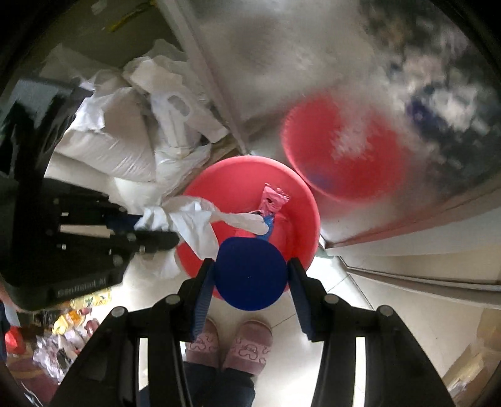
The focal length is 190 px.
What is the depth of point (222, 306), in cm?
48.0
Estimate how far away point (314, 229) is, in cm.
25.0
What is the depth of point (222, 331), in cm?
46.3
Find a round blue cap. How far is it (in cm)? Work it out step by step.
Location: (250, 272)
Edges: (214, 273), (287, 275)
Apparent size = sqrt((287 - 214)^2 + (275 - 273)^2) = 73 px
True size ≈ 4.1 cm
Distance from the camera = focal length * true size / apparent size = 190 * 4.1 / 73 = 10.7 cm
